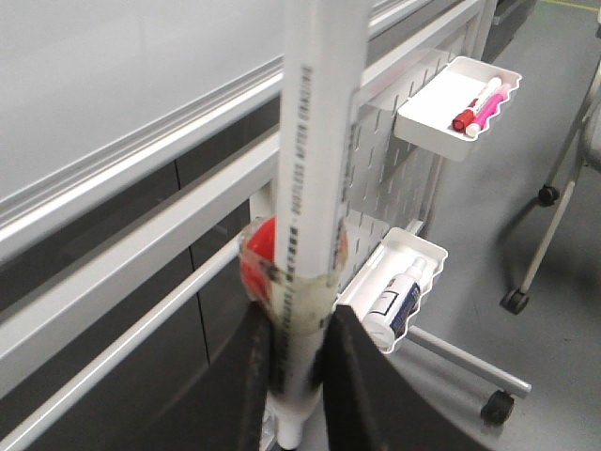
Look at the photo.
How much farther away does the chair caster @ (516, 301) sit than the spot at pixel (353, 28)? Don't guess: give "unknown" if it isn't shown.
By about 105.8 centimetres.

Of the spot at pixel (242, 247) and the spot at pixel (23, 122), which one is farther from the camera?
That would be the spot at pixel (23, 122).

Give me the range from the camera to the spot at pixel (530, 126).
Its depth is about 185.2 centimetres.

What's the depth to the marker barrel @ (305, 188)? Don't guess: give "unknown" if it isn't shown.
9.3 centimetres or so.

